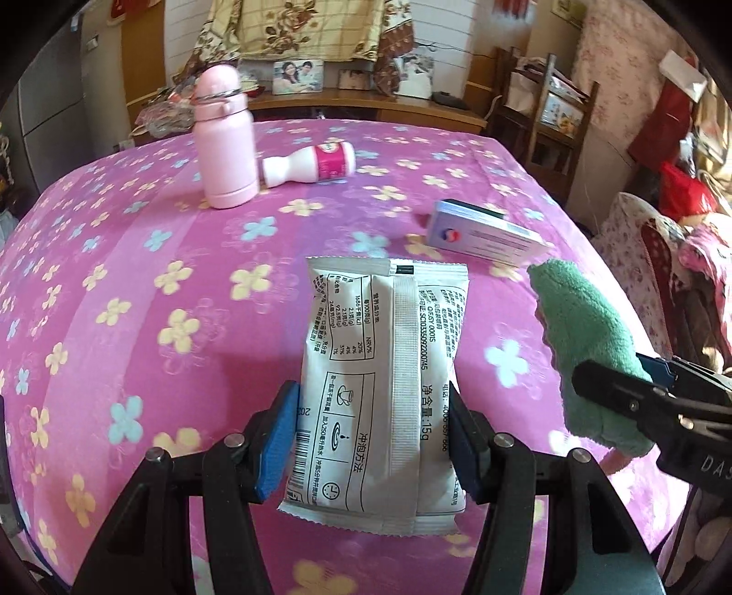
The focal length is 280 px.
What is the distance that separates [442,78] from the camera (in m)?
1.13

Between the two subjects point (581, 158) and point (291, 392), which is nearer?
point (291, 392)

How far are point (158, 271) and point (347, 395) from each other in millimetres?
233

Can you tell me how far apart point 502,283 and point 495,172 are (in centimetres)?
32.6

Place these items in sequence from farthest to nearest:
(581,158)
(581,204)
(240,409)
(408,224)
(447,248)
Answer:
(581,204) → (581,158) → (408,224) → (447,248) → (240,409)

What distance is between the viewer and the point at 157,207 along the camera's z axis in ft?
0.93

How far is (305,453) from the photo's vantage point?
0.317 ft

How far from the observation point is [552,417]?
164 millimetres

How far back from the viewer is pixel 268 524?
4.48 inches

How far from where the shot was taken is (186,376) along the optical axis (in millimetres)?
160

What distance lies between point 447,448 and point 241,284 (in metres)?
0.19

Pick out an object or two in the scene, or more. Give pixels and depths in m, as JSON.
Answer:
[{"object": "white medicine box", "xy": [485, 238], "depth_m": 0.239}, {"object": "green cloth", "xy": [590, 348], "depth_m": 0.109}, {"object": "pink flask", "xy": [225, 137], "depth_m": 0.216}, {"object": "white packet", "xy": [382, 380], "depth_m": 0.104}]

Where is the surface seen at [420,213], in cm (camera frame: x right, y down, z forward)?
(6.2, -11.5, 30.1)

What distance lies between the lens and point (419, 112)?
1.07m

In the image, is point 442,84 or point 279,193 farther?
point 442,84

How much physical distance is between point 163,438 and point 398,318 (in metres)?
0.16

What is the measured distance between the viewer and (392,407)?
9.8cm

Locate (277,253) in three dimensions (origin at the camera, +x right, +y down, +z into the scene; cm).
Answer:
(-7.9, -5.4, 23.8)
